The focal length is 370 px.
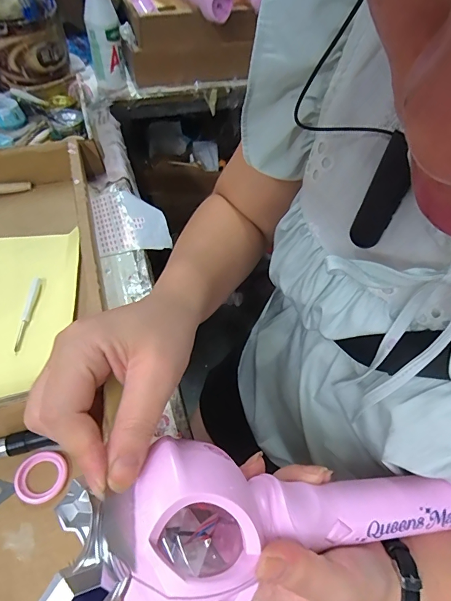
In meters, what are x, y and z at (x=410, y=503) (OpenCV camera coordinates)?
(0.122, 0.134, 0.236)

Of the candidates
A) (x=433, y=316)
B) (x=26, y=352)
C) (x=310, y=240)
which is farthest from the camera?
(x=26, y=352)

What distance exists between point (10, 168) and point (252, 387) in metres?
0.402

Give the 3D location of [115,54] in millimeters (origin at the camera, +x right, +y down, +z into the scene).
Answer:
(-183, -406, 644)

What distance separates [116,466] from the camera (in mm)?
168

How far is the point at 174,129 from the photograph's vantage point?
3.129 feet

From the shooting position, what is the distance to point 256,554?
0.176 m

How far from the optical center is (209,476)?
18.1 cm

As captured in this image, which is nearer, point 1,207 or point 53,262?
point 53,262

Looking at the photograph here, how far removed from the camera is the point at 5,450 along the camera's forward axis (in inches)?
10.85

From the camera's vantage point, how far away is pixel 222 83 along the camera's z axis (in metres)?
0.705

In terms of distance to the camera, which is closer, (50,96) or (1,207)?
(1,207)

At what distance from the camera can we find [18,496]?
26.4 cm

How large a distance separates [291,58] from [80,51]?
717 millimetres

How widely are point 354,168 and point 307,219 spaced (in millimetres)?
49

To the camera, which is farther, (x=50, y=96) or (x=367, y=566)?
(x=50, y=96)

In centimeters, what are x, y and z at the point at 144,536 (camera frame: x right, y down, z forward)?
(-3.7, 10.8, 16.1)

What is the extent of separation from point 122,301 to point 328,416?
240 mm

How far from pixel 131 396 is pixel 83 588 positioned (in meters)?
0.082

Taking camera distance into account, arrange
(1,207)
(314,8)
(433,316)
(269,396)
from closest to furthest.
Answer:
(314,8) → (433,316) → (269,396) → (1,207)

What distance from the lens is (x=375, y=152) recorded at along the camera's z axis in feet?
0.686

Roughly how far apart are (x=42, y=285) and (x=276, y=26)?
316 mm

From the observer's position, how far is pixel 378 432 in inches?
10.89
